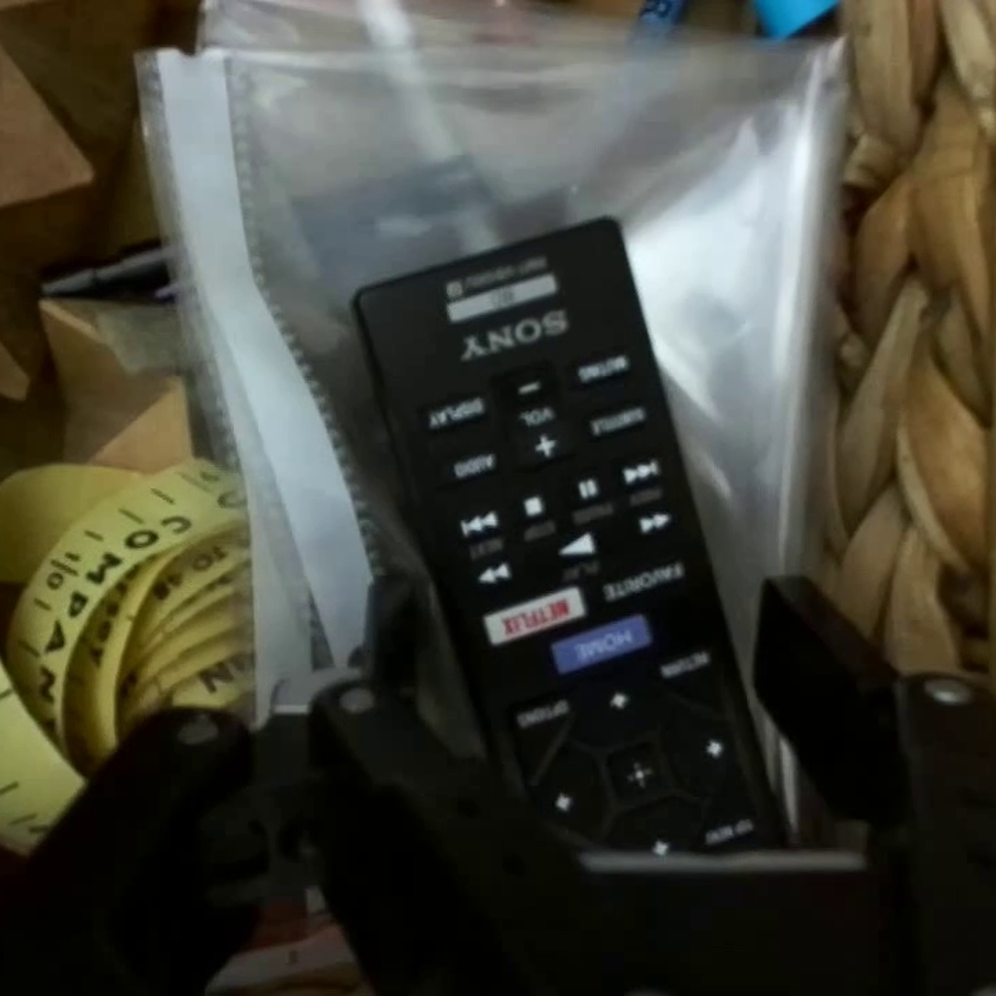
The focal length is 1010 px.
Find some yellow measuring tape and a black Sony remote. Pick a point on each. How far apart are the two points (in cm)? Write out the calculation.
Yellow measuring tape: pixel (116, 544), depth ≈ 14.6 cm
Black Sony remote: pixel (516, 371), depth ≈ 15.4 cm
Difference in the image plane ≈ 6.4 cm
Depth difference = 15.4 - 14.6 = 0.8 cm
Straight-line distance = √(difference in the image plane² + depth difference²) = √(6.4² + 0.8²) = 6.4 cm
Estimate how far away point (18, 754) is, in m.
0.13
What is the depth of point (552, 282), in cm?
15.6
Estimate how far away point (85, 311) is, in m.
0.17
